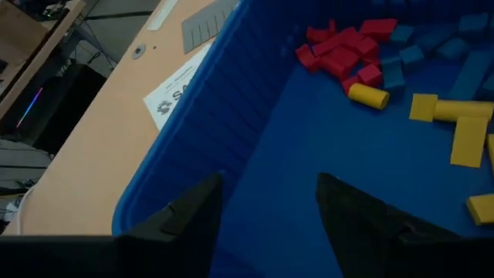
Prompt: left or right of the gripper, the yellow block near (471, 130)?
A: right B: left
Response: A

Prompt: How far are the fingers' ends from the blue bin near (266, 124)?
A: 736 millimeters B: 424 millimeters C: 1277 millimeters D: 244 millimeters
Response: B

Prompt: Please report the distance between the lens and the yellow cylinder near (373, 96).
A: 876 millimeters B: 415 millimeters C: 1274 millimeters D: 603 millimeters
Response: B

Prompt: How far to go forward till I'm level with the yellow block near (471, 130)?
A: 225 millimeters B: 442 millimeters
Response: A

Prompt: How far apart sideways are the gripper tips and the yellow cylinder near (373, 96), and in what direction?
A: right: 196 millimeters B: left: 196 millimeters
Response: A

